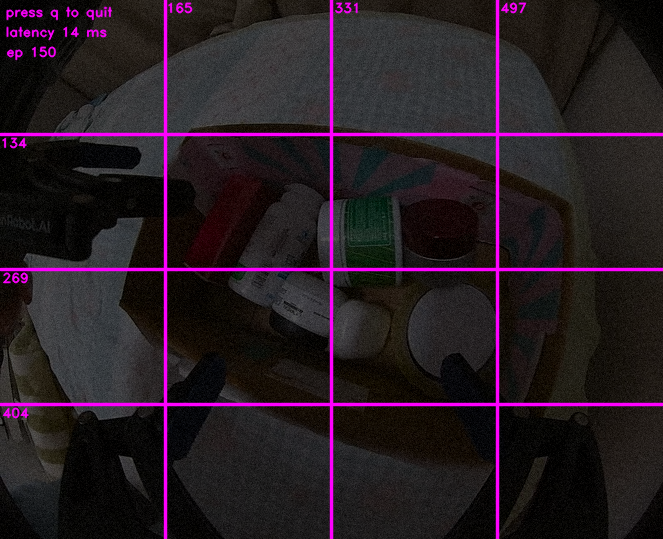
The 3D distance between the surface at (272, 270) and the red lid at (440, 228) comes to 12.5 centimeters.
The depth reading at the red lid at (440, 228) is 14.5 centimeters.
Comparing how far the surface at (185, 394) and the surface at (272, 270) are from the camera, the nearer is the surface at (185, 394).
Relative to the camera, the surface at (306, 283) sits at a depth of 18.4 centimeters.
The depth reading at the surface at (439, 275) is 15.8 centimeters.
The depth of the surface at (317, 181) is 20.3 centimeters.
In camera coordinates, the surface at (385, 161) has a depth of 15.2 centimeters.
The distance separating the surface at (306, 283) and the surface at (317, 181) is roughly 8.8 centimeters.
